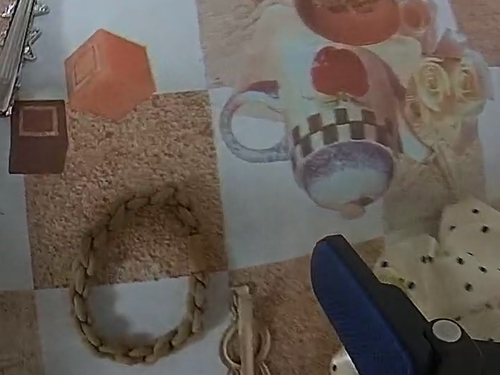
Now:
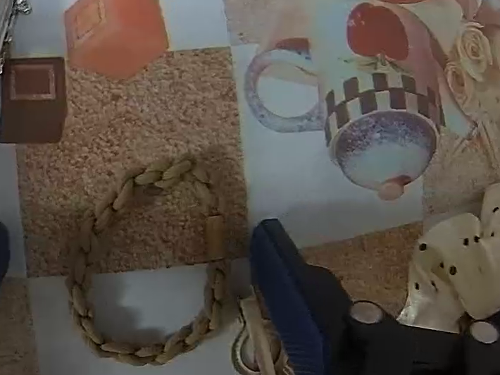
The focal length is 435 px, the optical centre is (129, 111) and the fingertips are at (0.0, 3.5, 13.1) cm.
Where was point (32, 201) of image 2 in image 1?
[38, 223]
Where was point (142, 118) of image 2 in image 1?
[132, 152]
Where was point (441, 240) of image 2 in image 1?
[400, 257]
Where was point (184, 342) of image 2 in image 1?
[171, 343]
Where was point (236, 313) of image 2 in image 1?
[219, 317]
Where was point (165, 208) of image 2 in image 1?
[153, 229]
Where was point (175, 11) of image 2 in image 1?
[159, 59]
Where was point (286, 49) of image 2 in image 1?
[257, 90]
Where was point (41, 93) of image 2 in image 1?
[45, 130]
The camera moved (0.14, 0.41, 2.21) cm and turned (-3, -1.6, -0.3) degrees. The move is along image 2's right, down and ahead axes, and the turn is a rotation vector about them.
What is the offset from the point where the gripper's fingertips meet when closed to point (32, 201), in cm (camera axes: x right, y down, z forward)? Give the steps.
Same point in image 1: (38, 223)
Lens distortion: small
Corrected for the turn = (38, 223) rotated by (3, 1.6, 0.3) degrees = (51, 198)
Shift in x = 51 − 32 = 19 px
Pixels from centre = 51 − 129 = -78 px
Depth = (focal length × move right − pixels from centre × move ahead) ÷ shift = (435 × 0.14 − (-78) × 2.21) ÷ 19 = (60.9 − (-172.38)) ÷ 19 = 233.28 ÷ 19 = 12.3 cm
Right of the camera = (x − centre x) × depth ÷ focal length = (32 − 129) × 12.3 ÷ 435 = -2.7 cm
Down from the camera = (y − centre y) × depth ÷ focal length = (201 − 111) × 12.3 ÷ 435 = 2.5 cm
From the fingertips = (right, down, depth) − fingertips = (-2.7, 2.5, 12.3) − (0.0, 3.5, 13.1) = (-2.7, -1.0, -0.8) cm
Between the fingers? maybe
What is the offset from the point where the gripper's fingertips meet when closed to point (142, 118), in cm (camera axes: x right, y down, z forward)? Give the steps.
Same point in image 1: (132, 152)
Lens distortion: small
Corrected for the turn = (132, 152) rotated by (3, 1.6, 0.3) degrees = (144, 129)
Shift in y = 129 − 118 = 11 px
Pixels from centre = 129 − 111 = 18 px
Depth = (focal length × move down − pixels from centre × move ahead) ÷ shift = (435 × 0.41 − 18 × 2.21) ÷ 11 = (178.35 − 39.78) ÷ 11 = 138.57 ÷ 11 = 12.6 cm
Right of the camera = (x − centre x) × depth ÷ focal length = (142 − 129) × 12.6 ÷ 435 = 0.4 cm
Down from the camera = (y − centre y) × depth ÷ focal length = (118 − 111) × 12.6 ÷ 435 = 0.2 cm
From the fingertips = (right, down, depth) − fingertips = (0.4, 0.2, 12.6) − (0.0, 3.5, 13.1) = (0.4, -3.3, -0.5) cm
Between the fingers? no
